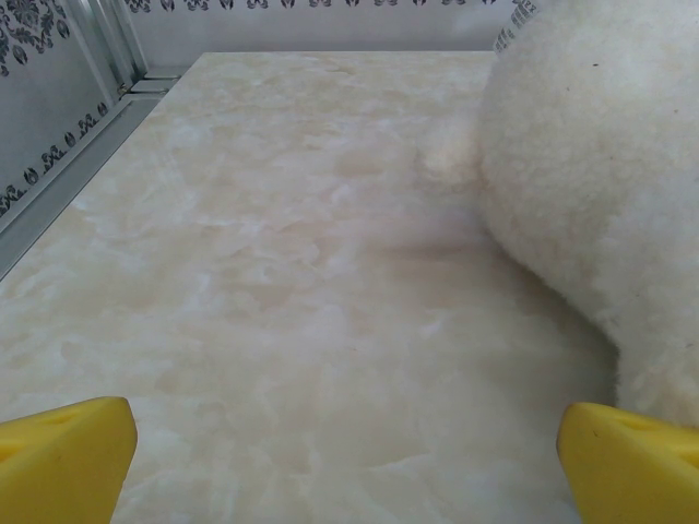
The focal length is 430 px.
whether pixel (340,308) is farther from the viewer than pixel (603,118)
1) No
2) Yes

2) Yes

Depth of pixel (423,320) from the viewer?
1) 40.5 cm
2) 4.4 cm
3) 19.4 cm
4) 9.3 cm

3) 19.4 cm

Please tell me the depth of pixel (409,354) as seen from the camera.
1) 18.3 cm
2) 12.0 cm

1) 18.3 cm

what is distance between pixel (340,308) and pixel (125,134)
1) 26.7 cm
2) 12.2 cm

1) 26.7 cm

